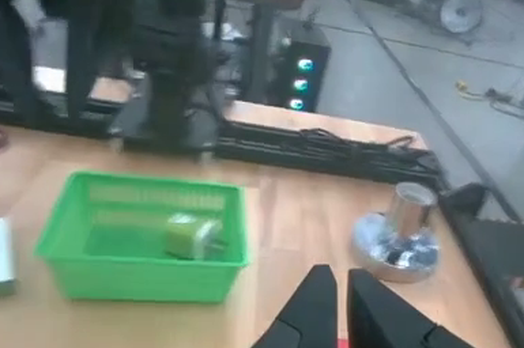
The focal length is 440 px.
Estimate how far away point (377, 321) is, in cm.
7.7
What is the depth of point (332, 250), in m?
0.470
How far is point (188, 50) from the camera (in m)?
0.481
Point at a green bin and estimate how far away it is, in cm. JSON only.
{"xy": [146, 238], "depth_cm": 41.8}
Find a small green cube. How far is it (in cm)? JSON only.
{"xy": [192, 235], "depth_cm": 38.9}
